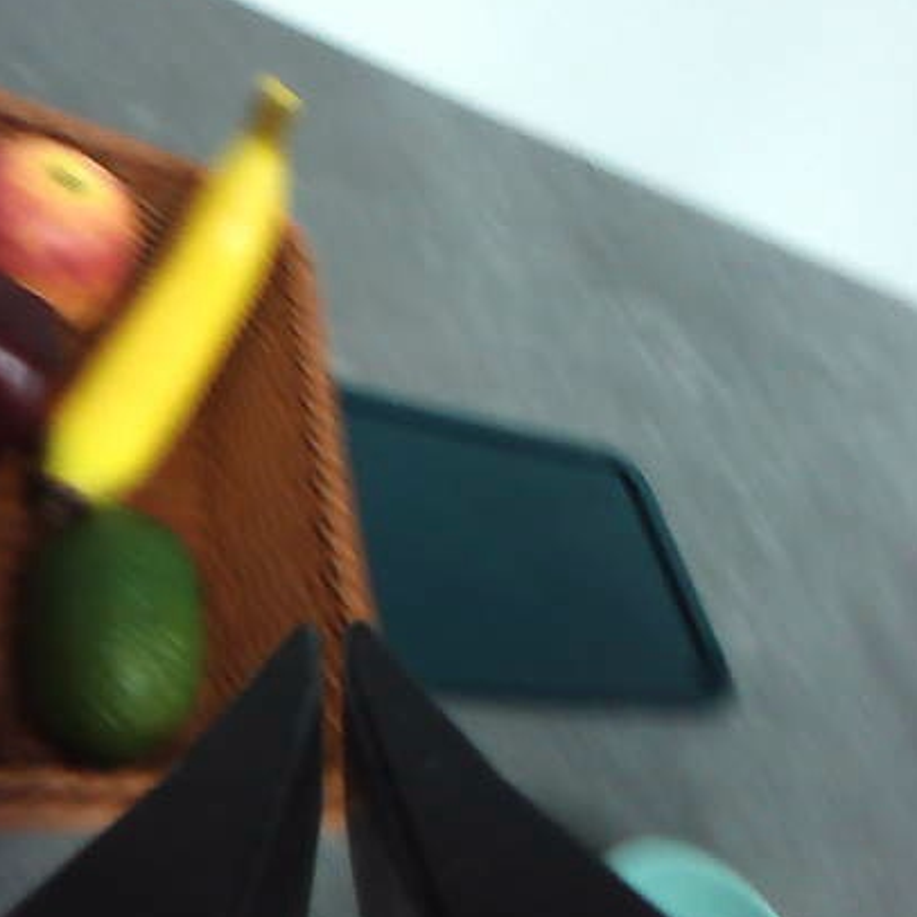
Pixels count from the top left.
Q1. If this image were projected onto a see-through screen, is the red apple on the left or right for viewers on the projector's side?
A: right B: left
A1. B

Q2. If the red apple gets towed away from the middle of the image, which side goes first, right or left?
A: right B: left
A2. B

